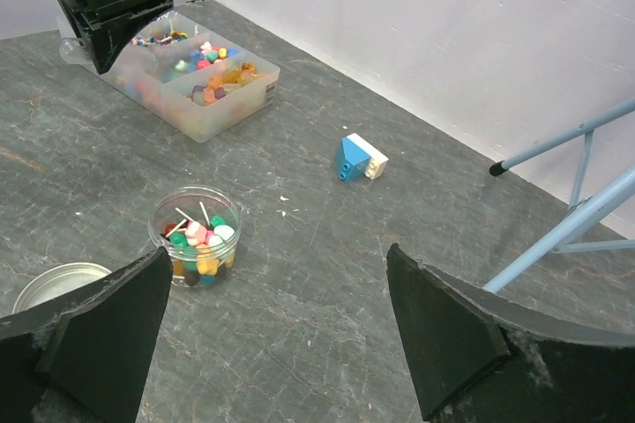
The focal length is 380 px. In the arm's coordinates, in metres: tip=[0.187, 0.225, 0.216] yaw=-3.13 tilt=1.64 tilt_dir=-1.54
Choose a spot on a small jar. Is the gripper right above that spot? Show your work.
Small jar: pixel (202, 262)
Spot straight below the gripper: (227, 412)
Error right in the picture ≈ -0.038 m
Error up in the picture ≈ 0.114 m
Picture right, in the arm's axes = (cos(yaw), sin(yaw)) = (cos(-3.13), sin(-3.13)) = (-1.000, -0.012)
Picture up, in the arm's axes = (-sin(yaw), cos(yaw)) = (0.012, -1.000)
Move = error right × picture right + error up × picture up = -0.038 × (-1.000, -0.012) + 0.114 × (0.012, -1.000) = (0.039, -0.114) m
Target = tip + move = (0.187, 0.225) + (0.039, -0.114) = (0.226, 0.111) m
Distance to move = √(0.039² + (-0.114)²) = 0.120 m
Lined up (within 0.02 m)? 0.120 ≥ 0.02, so no
